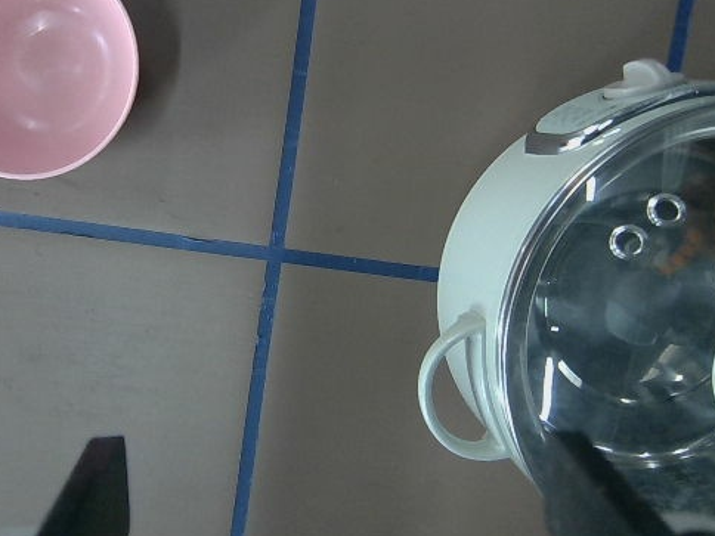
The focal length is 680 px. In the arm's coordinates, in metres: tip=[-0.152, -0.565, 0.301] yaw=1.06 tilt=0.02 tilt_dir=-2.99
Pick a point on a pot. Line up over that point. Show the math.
Pot: at (480, 232)
Going straight down, the gripper lands at: (301, 249)
Gap right in the picture ~ 0.098 m
Gap up in the picture ~ 0.022 m
Picture right, in the arm's axes = (cos(yaw), sin(yaw)) = (cos(1.06), sin(1.06)) = (0.489, 0.872)
Picture up, in the arm's axes = (-sin(yaw), cos(yaw)) = (-0.872, 0.489)
Move = gap right * picture right + gap up * picture up = 0.098 * (0.489, 0.872) + 0.022 * (-0.872, 0.489) = (0.029, 0.096) m
Target = tip + move = (-0.152, -0.565) + (0.029, 0.096) = (-0.123, -0.469) m
Length of the move = sqrt(0.029**2 + 0.096**2) = 0.100 m
Lined up before moving (within 0.02 m)? 0.100 >= 0.02, so no
